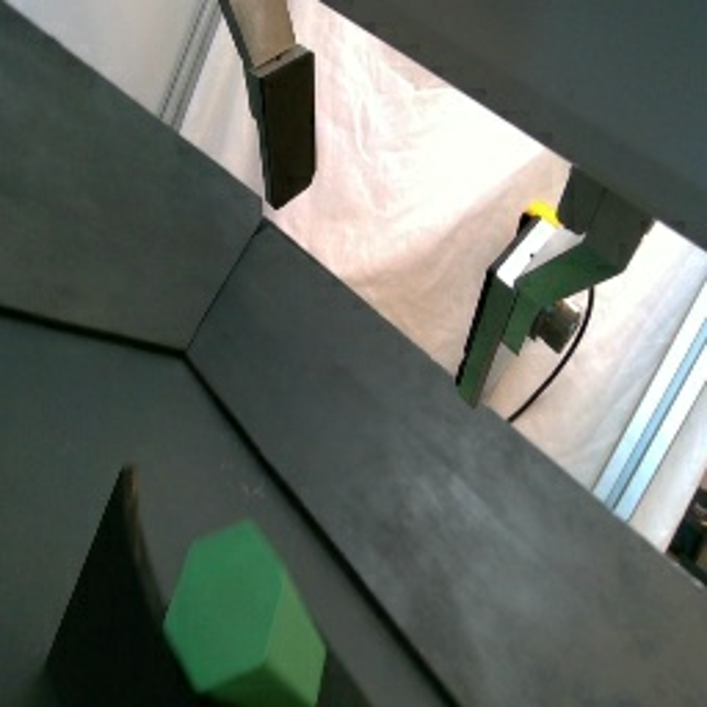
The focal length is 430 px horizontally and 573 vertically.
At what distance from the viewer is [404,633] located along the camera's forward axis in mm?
332

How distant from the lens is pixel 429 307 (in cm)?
58.4

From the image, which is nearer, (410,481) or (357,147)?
(410,481)

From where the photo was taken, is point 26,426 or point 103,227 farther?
point 103,227

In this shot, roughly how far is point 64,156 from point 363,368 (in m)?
0.328

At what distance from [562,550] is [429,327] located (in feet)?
0.902

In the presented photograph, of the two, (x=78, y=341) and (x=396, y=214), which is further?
(x=396, y=214)

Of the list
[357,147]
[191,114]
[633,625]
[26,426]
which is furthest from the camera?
[191,114]

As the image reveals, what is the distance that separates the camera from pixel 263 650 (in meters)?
0.134

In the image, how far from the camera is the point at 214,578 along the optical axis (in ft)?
0.476

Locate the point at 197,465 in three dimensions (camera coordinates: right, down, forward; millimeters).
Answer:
(-122, 67, 355)

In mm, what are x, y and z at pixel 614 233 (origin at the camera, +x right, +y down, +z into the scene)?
(55, -19, 87)

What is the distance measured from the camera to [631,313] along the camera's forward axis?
1.587 feet

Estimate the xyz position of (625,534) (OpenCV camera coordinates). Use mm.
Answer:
(247, 117, 376)

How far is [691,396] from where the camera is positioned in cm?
41.7

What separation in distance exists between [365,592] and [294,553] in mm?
64

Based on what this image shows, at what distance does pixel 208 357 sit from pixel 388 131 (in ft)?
1.230

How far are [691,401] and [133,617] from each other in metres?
0.490

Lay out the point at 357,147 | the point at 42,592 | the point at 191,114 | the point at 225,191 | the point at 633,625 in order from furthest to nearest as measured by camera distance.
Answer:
the point at 191,114 > the point at 357,147 > the point at 225,191 > the point at 633,625 > the point at 42,592

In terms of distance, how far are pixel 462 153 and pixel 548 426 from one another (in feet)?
0.943

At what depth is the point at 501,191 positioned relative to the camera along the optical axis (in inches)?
21.63

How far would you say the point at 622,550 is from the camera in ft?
1.208

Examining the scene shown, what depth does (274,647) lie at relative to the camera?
14.0 centimetres
